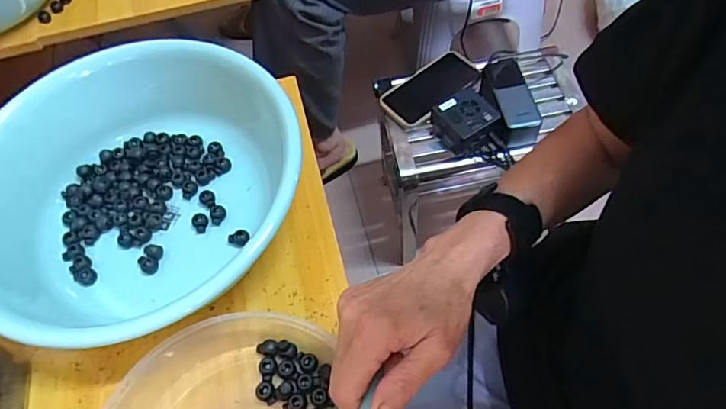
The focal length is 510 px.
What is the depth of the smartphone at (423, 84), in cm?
82.1
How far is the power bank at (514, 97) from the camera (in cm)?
76.8
